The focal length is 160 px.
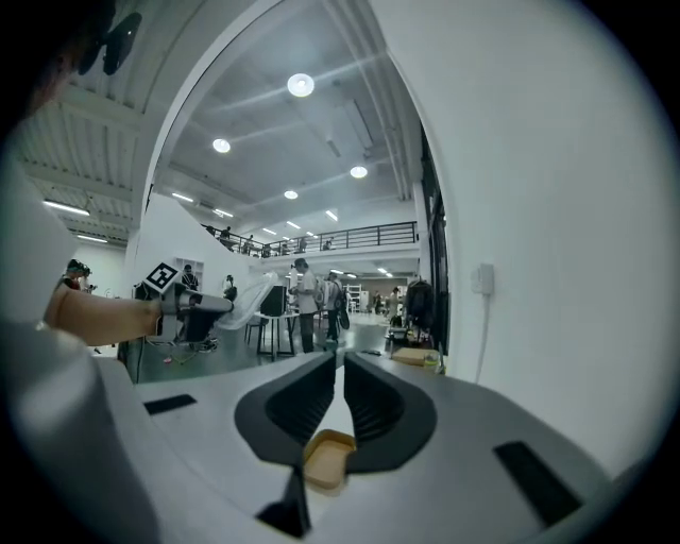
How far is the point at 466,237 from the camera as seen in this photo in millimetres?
561

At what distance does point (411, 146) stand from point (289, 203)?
5.028 m

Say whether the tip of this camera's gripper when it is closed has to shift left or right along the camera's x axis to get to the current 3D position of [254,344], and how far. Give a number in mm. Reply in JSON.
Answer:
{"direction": "left", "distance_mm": 1754}

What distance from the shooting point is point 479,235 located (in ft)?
1.421

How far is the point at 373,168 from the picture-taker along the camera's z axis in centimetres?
464.6

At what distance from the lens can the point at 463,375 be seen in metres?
0.467

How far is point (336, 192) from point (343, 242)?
1.959 meters

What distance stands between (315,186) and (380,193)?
250.8 cm

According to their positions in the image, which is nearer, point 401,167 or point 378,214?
point 401,167

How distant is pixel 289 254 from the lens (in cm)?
643.9

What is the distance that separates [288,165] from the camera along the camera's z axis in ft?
14.650

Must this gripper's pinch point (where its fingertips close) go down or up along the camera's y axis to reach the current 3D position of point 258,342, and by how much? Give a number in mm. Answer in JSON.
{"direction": "down", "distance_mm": 1201}

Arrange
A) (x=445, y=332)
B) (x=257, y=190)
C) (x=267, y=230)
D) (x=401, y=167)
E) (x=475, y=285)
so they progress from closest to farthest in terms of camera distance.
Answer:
(x=475, y=285) → (x=445, y=332) → (x=401, y=167) → (x=257, y=190) → (x=267, y=230)

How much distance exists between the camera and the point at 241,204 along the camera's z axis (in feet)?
20.457

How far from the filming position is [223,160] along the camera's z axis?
12.804 ft

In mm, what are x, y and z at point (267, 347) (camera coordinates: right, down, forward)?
(-1358, 1392, 2636)

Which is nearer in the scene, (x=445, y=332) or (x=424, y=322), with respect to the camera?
(x=445, y=332)

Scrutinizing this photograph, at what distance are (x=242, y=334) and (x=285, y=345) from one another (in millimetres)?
1434

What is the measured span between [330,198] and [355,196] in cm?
97.2

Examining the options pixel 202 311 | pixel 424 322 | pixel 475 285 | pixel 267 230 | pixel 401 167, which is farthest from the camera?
pixel 267 230

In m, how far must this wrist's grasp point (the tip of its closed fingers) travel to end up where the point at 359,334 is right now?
4.392

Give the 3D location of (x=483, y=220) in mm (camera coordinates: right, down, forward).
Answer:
(442, -161, 388)

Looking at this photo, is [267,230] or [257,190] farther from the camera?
[267,230]

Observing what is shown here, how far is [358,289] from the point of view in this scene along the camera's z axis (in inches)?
244.39

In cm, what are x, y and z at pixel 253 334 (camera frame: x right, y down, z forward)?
(-212.1, 149.8, 345.8)

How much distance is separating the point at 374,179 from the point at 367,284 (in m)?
3.899

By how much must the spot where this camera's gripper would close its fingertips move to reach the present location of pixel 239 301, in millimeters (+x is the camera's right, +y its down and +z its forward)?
(-223, 13, 218)
